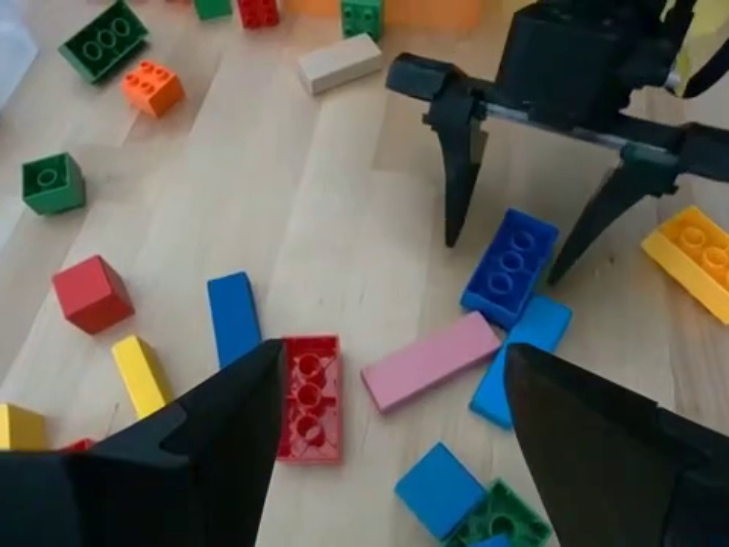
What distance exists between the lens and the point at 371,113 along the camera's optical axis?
0.368 metres

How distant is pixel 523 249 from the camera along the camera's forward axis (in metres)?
0.289

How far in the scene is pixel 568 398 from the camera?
0.079m

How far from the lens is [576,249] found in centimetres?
27.0

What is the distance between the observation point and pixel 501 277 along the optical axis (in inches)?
11.09

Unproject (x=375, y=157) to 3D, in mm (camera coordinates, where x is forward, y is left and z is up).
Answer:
(349, -8, 82)

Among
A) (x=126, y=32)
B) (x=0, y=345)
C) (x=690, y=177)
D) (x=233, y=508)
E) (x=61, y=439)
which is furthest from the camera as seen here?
(x=126, y=32)

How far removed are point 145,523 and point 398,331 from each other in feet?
0.810

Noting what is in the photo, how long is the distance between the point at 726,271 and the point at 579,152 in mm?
118

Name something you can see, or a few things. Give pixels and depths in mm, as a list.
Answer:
- red brick (309,398): 253 mm

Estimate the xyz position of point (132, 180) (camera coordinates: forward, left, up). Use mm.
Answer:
(343, 166, 67)

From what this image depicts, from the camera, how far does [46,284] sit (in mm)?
306

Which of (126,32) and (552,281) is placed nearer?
(552,281)

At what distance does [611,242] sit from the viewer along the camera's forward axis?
316 mm

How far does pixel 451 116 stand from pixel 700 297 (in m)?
0.177

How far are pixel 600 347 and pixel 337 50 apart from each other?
27.9 cm

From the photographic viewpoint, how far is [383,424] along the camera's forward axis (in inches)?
10.46

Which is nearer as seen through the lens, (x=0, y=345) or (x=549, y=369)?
(x=549, y=369)
